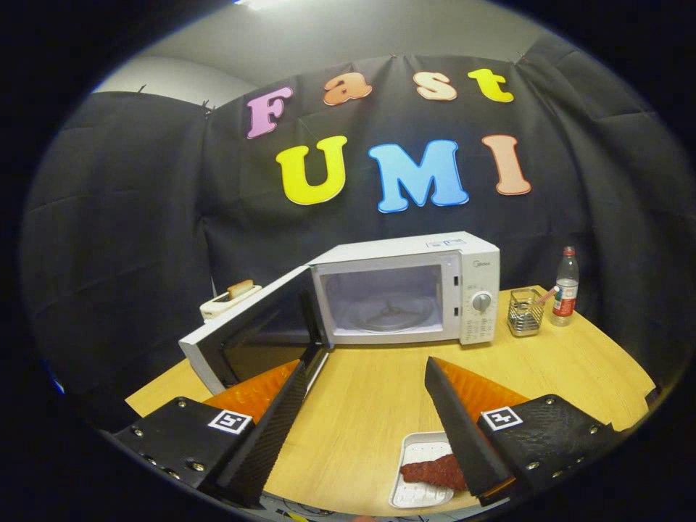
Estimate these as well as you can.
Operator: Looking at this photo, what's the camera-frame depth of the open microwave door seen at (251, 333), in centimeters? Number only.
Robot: 27.3
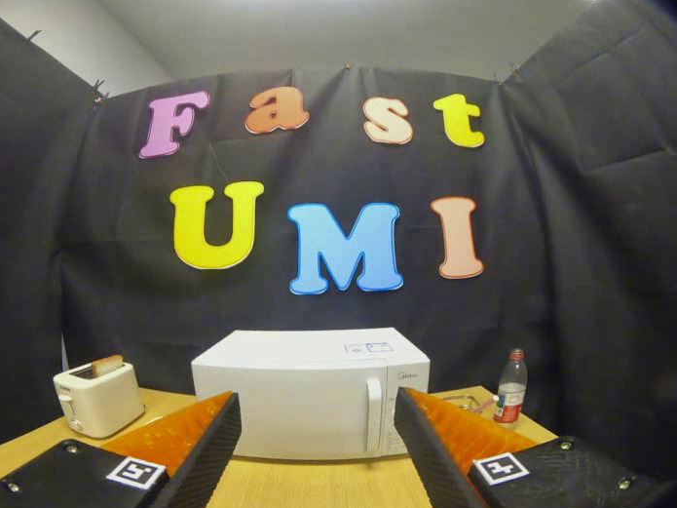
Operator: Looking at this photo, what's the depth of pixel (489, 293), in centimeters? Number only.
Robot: 93.7
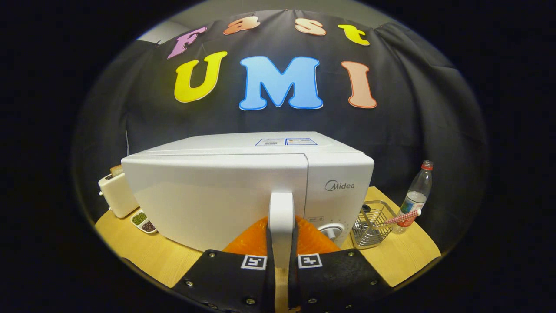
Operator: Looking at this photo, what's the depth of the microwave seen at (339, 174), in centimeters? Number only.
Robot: 12.0
